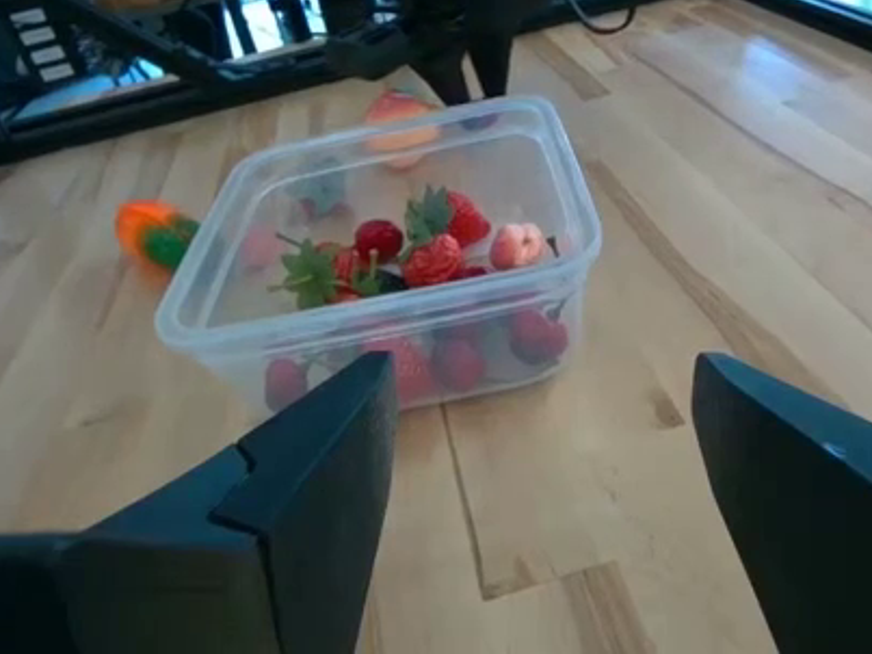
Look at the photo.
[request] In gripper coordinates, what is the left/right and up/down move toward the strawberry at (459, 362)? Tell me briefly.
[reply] Go 2.5cm to the left and 7.4cm down.
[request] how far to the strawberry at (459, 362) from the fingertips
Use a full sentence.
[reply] The gap between the jaw tips and the strawberry at (459, 362) is about 16.2cm.
